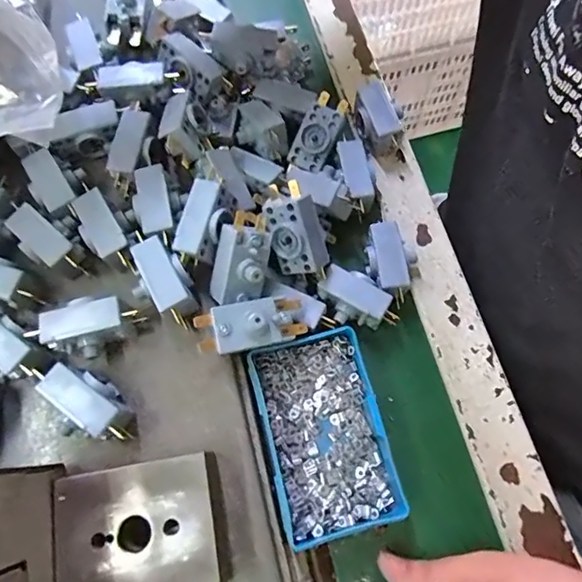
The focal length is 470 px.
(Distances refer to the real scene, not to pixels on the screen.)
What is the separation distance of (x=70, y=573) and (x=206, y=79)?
0.315 metres

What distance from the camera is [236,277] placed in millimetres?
289

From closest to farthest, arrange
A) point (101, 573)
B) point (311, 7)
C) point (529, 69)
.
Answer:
point (101, 573) < point (529, 69) < point (311, 7)

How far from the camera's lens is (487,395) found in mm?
309

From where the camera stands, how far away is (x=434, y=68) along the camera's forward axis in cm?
98.2

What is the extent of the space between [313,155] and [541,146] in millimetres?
151

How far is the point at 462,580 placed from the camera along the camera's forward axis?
0.259m

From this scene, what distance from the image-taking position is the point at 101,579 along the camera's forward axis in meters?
0.239

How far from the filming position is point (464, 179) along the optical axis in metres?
0.356

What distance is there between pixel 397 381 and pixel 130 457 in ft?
0.580

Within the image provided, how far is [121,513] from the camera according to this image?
24.7 cm

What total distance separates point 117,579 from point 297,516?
0.099 meters

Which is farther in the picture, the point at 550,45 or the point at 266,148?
the point at 266,148

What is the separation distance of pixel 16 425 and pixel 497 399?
299 mm

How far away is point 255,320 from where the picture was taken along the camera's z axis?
10.82 inches

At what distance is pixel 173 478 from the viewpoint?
0.826 ft

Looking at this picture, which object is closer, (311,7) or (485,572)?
(485,572)

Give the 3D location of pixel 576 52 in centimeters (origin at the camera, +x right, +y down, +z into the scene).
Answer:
(13.5, -11.3, 22.0)

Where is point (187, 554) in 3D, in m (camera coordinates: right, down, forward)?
(-0.051, 0.131, 0.240)

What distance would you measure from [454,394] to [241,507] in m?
0.151

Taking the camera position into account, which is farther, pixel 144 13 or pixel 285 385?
pixel 144 13

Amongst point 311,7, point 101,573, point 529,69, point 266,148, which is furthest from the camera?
point 311,7

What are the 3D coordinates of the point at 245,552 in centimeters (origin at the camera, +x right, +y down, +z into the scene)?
(-2.5, 14.3, 26.2)
